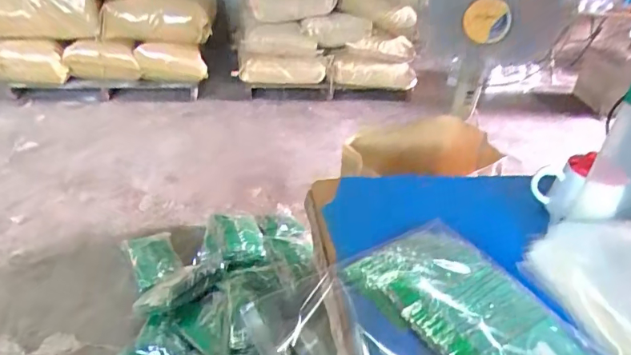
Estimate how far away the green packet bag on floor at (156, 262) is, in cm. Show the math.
Opposite edges: (128, 239), (145, 289)
Real size ≈ 18.3 cm
Size in the image = √((145 - 128)² + (289 - 239)²) = 53 px
Focal length ≈ 460 px
Distance = focal length × real size / size in the image = 460 × 18.3 / 53 = 158.8 cm
